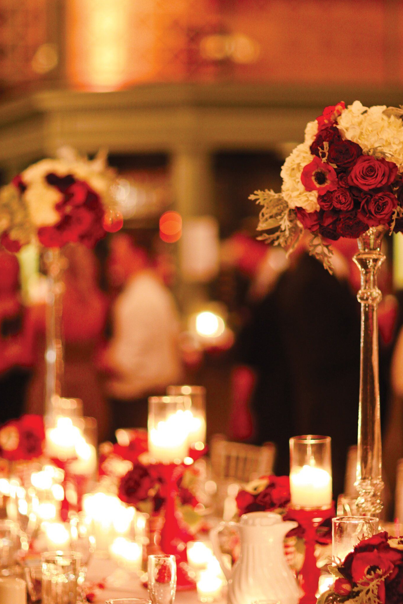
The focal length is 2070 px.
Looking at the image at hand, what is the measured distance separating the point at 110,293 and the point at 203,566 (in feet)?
27.1

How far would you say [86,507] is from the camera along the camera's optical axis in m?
6.21

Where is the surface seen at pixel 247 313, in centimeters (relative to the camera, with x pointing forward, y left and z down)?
(1093, -24, 6)

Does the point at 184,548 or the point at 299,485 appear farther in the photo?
the point at 184,548

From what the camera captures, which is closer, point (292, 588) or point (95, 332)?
point (292, 588)

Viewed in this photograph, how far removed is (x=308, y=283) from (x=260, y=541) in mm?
5448

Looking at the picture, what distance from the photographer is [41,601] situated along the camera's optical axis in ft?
15.1

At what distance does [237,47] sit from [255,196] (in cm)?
1351

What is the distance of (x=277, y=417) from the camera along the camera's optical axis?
1087 cm

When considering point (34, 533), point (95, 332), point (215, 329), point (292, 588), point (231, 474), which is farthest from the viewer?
point (215, 329)

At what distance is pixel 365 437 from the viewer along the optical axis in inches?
181

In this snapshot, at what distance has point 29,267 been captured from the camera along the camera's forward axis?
1788cm

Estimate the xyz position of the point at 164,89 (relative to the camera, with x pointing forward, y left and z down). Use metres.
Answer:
(16.62, 0.30, -1.71)

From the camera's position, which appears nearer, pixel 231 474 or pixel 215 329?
pixel 231 474

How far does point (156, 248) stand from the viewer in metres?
17.9

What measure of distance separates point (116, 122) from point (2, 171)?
3.00 metres

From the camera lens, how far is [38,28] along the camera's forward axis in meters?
17.5

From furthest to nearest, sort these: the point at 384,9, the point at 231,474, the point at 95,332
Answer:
the point at 384,9, the point at 95,332, the point at 231,474

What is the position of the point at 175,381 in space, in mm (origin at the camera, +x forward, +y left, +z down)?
(12801, 160, 490)

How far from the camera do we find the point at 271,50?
18341mm

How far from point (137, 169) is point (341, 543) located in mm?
15149

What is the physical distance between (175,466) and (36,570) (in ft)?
2.67

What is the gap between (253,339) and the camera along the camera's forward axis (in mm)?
10700
